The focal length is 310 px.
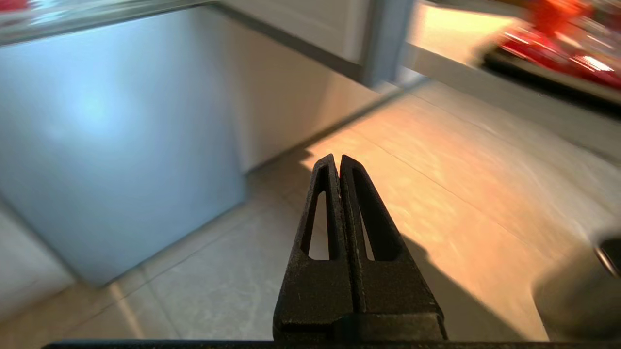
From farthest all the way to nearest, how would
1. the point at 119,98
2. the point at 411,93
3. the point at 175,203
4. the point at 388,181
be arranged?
the point at 411,93
the point at 388,181
the point at 175,203
the point at 119,98

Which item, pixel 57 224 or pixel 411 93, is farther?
pixel 411 93

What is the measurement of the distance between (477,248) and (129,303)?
126.9cm

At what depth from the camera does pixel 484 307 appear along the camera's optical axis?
1059 millimetres

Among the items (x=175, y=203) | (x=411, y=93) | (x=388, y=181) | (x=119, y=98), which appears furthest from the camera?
(x=411, y=93)

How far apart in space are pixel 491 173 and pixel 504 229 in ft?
1.121

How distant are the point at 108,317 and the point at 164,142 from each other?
59.6 centimetres

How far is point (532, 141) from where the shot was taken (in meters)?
1.714

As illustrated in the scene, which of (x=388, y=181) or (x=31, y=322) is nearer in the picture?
(x=31, y=322)

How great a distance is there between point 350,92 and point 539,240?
103.9 centimetres

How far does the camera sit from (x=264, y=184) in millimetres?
1437

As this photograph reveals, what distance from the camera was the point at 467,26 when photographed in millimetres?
586

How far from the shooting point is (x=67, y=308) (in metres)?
1.016

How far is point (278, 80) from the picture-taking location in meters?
1.194

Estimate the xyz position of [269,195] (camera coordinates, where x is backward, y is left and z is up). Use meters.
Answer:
(-1.394, 0.183, -0.089)

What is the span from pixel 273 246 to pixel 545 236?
110.6 cm

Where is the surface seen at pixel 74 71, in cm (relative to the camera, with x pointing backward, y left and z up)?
(-68.2, 51.1, 22.6)

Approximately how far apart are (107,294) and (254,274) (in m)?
0.491

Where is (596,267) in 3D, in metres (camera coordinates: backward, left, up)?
(-0.926, -0.853, -0.277)

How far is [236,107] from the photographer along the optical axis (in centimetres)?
112.1

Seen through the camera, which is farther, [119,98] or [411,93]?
[411,93]

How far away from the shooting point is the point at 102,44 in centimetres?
69.1

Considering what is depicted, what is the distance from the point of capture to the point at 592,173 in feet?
5.050
